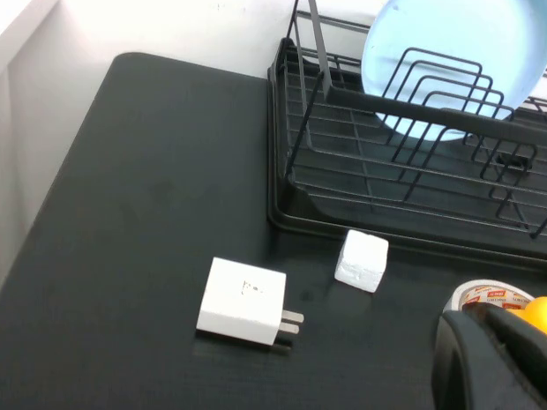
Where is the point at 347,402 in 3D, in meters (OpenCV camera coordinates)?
(0.048, 0.128, 0.345)

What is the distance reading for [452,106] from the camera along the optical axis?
0.590 m

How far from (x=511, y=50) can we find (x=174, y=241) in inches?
15.82

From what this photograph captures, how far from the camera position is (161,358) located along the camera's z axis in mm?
339

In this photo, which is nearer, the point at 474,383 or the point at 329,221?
the point at 474,383

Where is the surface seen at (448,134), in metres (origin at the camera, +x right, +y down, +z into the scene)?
(0.196, -0.079, 0.603)

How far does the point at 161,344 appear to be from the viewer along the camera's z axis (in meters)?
0.347

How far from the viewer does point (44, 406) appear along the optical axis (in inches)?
11.81

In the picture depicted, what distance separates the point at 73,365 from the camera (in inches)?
12.71

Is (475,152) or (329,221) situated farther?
(475,152)

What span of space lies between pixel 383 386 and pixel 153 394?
152mm

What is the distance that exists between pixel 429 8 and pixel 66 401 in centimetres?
47.0

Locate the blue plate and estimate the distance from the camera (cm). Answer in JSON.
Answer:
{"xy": [451, 41], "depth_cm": 55.4}

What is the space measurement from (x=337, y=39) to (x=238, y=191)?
0.319 m

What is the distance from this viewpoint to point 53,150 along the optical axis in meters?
0.799

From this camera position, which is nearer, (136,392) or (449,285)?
(136,392)

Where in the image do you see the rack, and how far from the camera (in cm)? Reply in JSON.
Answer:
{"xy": [345, 93], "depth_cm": 38.4}

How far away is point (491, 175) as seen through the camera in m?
0.602

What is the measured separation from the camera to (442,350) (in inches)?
4.20
